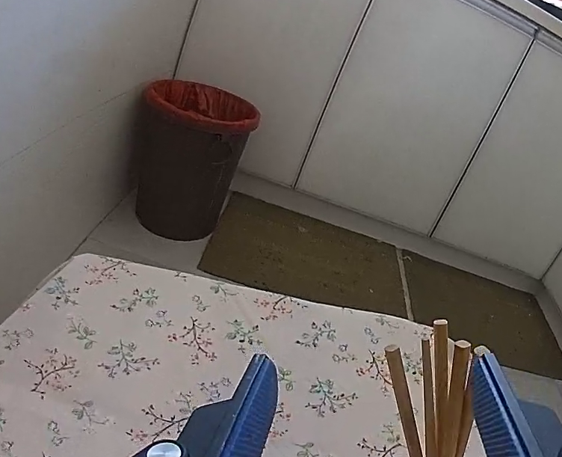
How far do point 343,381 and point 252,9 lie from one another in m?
0.878

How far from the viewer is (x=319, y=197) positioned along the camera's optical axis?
4.008ft

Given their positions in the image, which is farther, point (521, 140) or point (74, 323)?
point (521, 140)

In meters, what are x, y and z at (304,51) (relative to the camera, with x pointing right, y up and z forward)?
(0.042, 0.415, 1.035)

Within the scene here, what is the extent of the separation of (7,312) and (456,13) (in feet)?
3.538

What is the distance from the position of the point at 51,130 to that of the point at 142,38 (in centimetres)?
29.8

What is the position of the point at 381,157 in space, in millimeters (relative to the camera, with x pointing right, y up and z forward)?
(250, 181, 1136)

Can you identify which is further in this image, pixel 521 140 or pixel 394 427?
pixel 521 140

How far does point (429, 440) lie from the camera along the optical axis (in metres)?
0.230

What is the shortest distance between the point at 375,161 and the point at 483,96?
31.7 cm

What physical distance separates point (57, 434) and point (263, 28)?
3.126 ft

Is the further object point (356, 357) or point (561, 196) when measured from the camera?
point (561, 196)

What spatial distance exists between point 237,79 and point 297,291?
52.8 cm

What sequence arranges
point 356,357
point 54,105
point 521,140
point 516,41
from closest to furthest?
point 356,357 → point 54,105 → point 516,41 → point 521,140

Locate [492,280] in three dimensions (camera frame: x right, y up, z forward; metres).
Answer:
(0.633, -0.156, 1.278)

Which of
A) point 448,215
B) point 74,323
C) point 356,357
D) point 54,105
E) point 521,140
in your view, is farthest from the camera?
point 448,215

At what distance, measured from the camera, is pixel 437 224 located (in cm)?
120.4

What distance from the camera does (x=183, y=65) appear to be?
1090 millimetres

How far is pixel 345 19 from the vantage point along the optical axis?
0.983 meters

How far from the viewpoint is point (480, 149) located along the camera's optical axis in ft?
3.542

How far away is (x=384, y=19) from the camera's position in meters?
0.968

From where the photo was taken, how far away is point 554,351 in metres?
1.062

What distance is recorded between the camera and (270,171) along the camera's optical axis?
120.3cm
